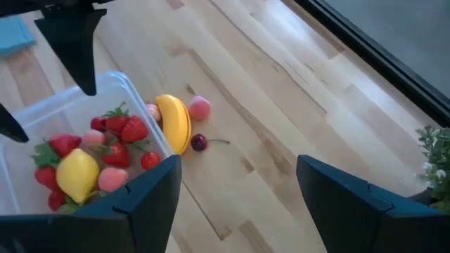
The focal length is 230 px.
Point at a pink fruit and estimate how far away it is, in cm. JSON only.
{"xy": [200, 107], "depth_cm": 31.7}
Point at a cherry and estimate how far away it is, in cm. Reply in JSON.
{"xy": [199, 143], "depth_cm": 30.2}
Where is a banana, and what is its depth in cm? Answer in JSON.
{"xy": [176, 122], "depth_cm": 30.0}
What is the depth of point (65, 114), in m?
0.329
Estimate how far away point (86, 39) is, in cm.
19.5
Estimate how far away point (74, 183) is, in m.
0.252
